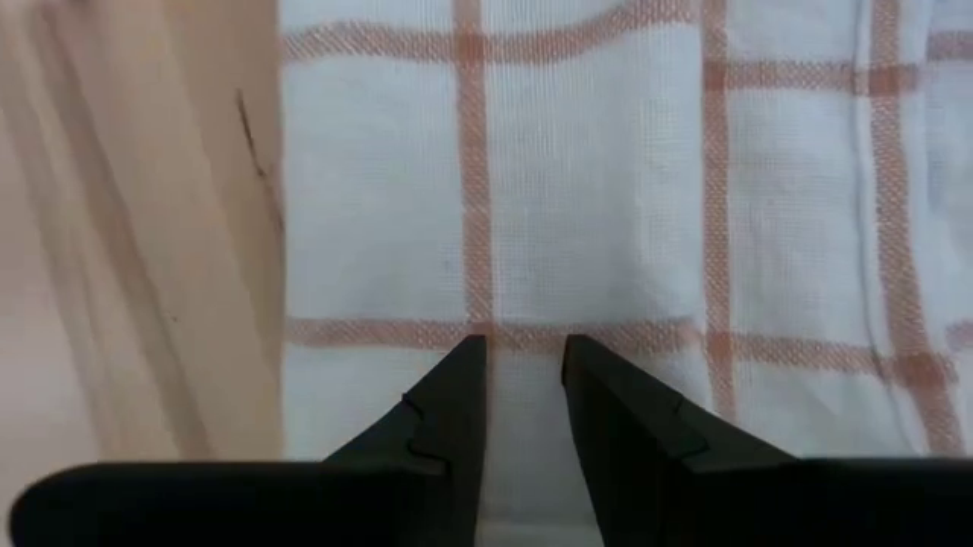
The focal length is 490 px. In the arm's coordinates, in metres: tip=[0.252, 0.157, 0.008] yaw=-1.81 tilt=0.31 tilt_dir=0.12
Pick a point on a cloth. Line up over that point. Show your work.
Cloth: at (660, 175)
Going straight down, the gripper lands at: (532, 351)
Gap right in the picture: about 0.028 m
Gap up in the picture: about 0.041 m
Picture right, in the arm's axes = (cos(yaw), sin(yaw)) = (cos(-1.81), sin(-1.81)) = (-0.237, -0.972)
Picture up, in the arm's axes = (-sin(yaw), cos(yaw)) = (0.972, -0.237)
Move = gap right * picture right + gap up * picture up = 0.028 * (-0.237, -0.972) + 0.041 * (0.972, -0.237) = (0.033, -0.037) m
Target = tip + move = (0.252, 0.157) + (0.033, -0.037) = (0.285, 0.120) m
Length of the move = sqrt(0.033^2 + (-0.037)^2) = 0.050 m
Lined up before the move (within 0.02 m)? 0.050 >= 0.02, so no
